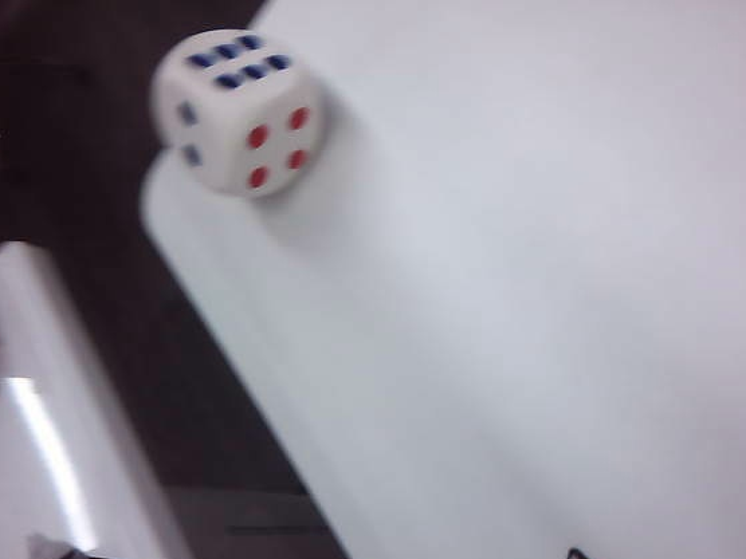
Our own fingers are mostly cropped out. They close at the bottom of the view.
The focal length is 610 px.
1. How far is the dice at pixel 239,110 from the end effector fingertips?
around 327 millimeters
